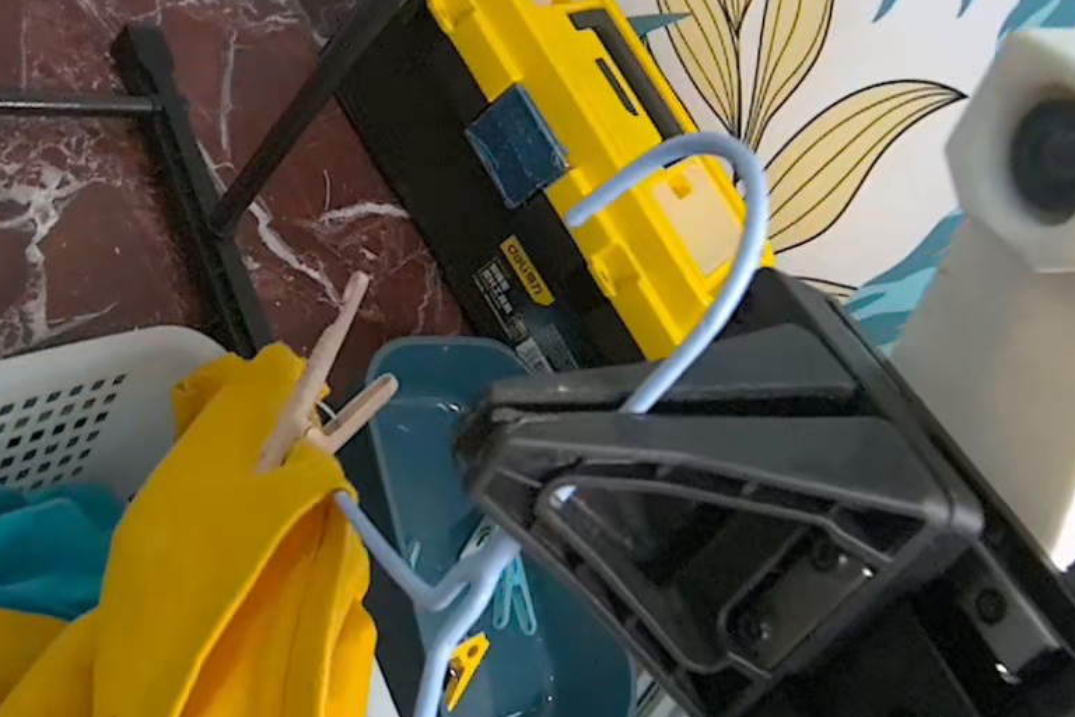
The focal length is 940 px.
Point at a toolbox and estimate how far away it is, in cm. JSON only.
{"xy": [511, 95], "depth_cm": 64.6}
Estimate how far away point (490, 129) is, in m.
0.66
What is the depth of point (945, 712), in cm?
16.5
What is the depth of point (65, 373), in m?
0.40
